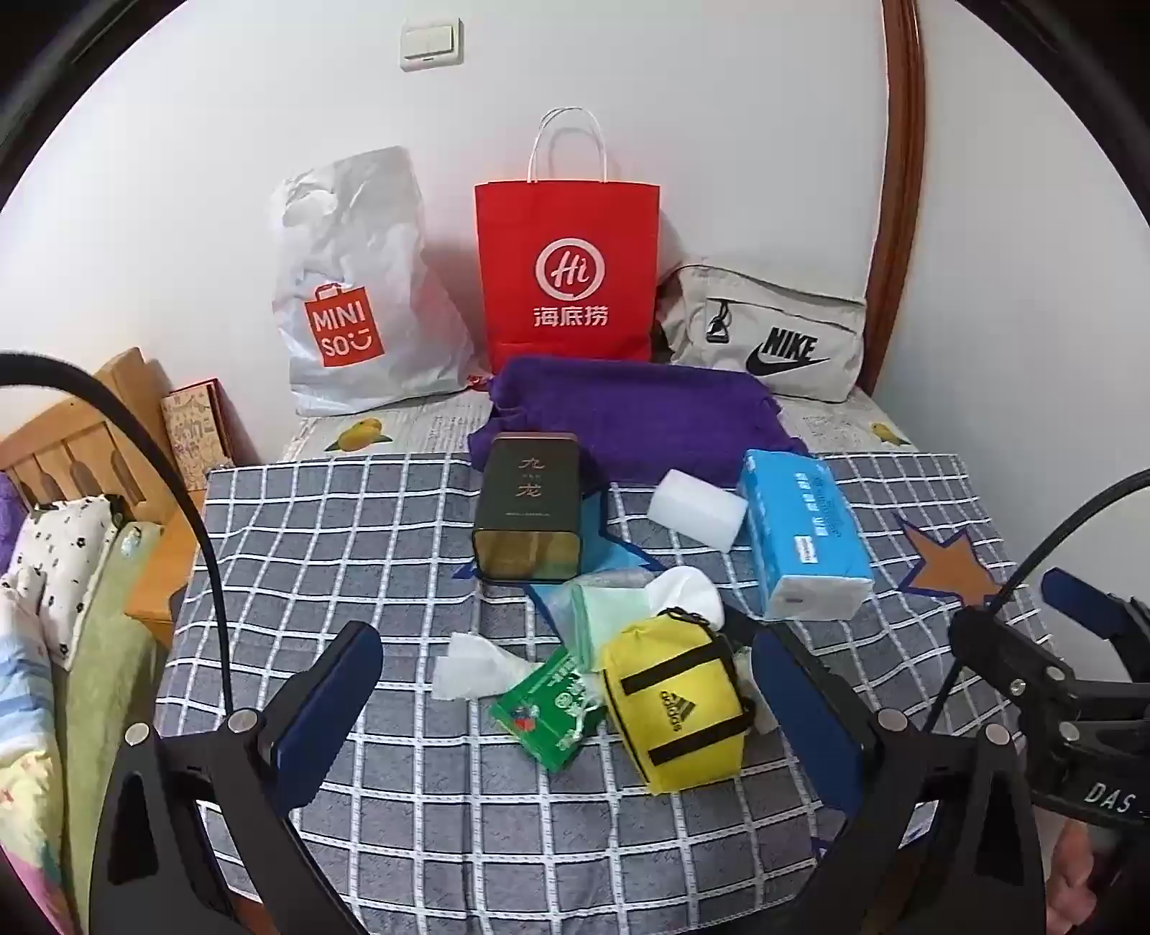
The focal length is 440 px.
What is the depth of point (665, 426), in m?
0.509
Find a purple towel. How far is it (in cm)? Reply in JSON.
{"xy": [640, 420], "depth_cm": 51.7}
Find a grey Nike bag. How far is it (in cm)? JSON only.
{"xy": [724, 316], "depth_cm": 55.1}
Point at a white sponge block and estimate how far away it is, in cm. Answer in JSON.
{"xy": [688, 504], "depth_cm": 36.9}
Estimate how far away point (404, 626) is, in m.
0.311
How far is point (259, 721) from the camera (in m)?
0.061
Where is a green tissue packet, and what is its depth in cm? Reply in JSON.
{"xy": [545, 712], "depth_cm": 25.0}
